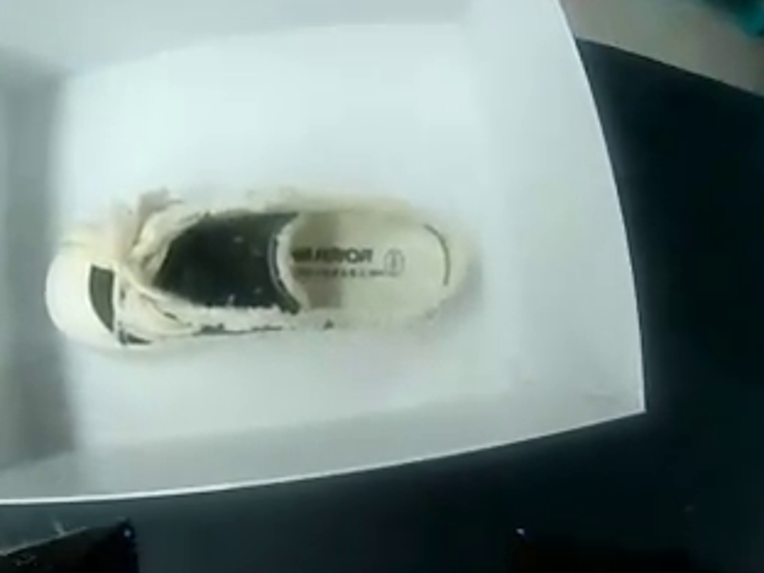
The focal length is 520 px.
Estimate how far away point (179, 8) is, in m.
0.289
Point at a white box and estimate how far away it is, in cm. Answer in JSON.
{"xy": [358, 47], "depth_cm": 34.0}
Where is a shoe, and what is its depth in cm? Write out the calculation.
Pixel: (172, 270)
Endpoints: (248, 201), (259, 331)
Apparent size = √((259 - 248)² + (331 - 201)²) = 130 px
Actual size ≈ 6.8 cm
Depth = focal length · actual size / apparent size = 520 · 6.8 / 130 = 27.2 cm
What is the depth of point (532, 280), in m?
0.313
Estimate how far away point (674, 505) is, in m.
0.349
